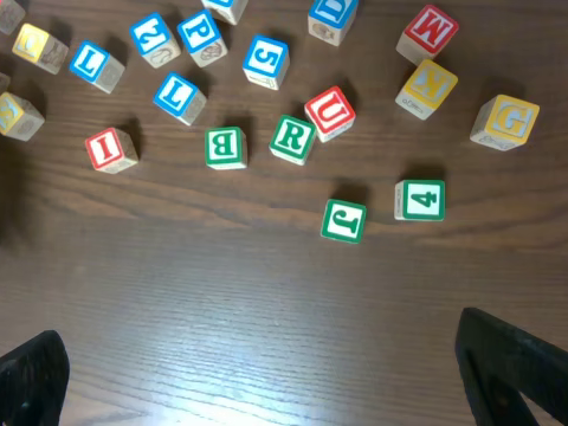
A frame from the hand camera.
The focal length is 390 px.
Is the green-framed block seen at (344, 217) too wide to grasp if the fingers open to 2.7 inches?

no

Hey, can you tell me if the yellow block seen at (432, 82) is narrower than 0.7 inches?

no

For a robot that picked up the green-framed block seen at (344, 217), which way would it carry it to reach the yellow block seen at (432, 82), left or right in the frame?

right

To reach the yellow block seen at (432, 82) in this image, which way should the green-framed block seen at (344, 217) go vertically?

up

